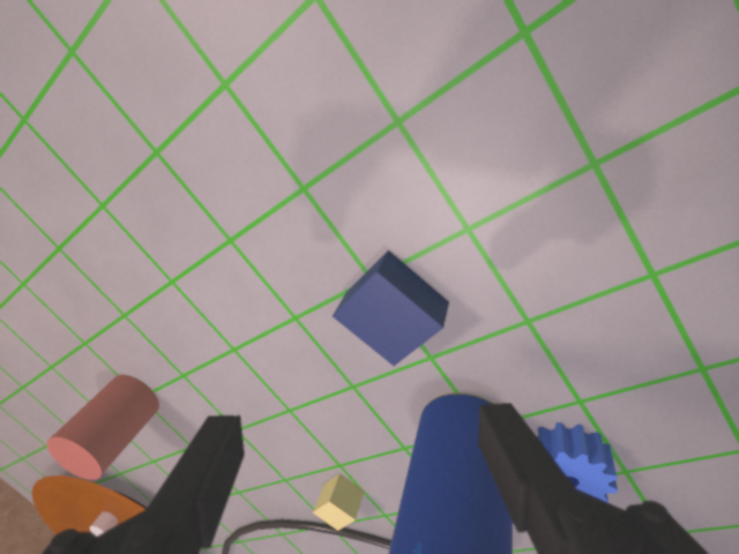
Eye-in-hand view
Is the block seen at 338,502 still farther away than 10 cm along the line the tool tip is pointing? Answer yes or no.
yes

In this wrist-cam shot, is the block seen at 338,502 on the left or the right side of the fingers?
Going by the photo, left.

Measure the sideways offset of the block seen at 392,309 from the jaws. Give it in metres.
Estimate: 0.016 m to the right.

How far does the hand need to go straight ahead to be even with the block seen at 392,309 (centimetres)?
About 8.0 cm.

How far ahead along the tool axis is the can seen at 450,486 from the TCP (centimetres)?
5.0 cm more.

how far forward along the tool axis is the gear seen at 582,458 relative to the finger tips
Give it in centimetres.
Still 7.5 cm.

